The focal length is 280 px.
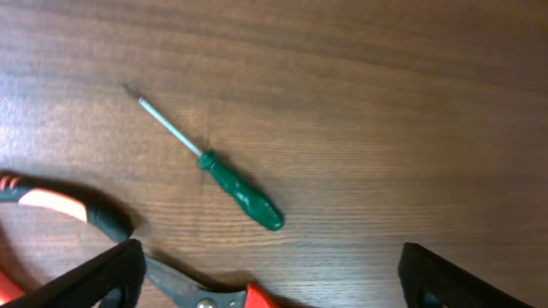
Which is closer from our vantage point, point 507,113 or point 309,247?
point 309,247

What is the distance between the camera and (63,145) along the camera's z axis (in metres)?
0.17

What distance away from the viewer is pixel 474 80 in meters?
0.24

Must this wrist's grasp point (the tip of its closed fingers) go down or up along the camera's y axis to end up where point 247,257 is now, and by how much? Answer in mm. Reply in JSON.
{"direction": "down", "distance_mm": 42}

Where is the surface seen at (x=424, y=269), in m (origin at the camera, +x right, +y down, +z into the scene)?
(0.044, 0.034, 0.080)

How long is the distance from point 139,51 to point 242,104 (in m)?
0.07

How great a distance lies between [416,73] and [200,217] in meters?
0.20

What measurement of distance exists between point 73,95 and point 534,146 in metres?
0.38

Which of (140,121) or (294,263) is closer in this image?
(140,121)

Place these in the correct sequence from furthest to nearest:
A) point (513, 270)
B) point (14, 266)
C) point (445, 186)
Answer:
point (513, 270) > point (445, 186) > point (14, 266)

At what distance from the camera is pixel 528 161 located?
0.26 metres

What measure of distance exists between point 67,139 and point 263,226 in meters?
0.14

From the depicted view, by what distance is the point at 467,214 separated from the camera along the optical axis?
0.810ft

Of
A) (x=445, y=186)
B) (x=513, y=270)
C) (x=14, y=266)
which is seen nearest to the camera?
(x=14, y=266)

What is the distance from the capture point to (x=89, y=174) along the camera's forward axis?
177 millimetres

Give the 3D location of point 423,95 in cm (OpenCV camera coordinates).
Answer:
(12.6, -4.8, 22.9)

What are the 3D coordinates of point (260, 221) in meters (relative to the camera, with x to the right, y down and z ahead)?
(-0.008, 0.048, 0.197)

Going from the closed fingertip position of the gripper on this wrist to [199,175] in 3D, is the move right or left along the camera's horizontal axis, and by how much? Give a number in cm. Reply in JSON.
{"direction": "left", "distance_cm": 5.0}

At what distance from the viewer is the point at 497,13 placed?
0.24 metres

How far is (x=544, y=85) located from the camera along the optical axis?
257 mm

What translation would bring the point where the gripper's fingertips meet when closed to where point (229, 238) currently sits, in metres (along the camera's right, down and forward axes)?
(-0.030, 0.027, 0.105)

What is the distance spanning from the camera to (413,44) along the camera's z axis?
224 mm

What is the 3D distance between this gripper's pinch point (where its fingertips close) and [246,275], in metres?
0.12

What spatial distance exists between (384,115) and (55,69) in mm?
230

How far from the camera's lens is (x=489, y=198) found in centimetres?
25.1

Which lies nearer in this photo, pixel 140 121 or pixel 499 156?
pixel 140 121

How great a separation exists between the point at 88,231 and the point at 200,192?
75 millimetres
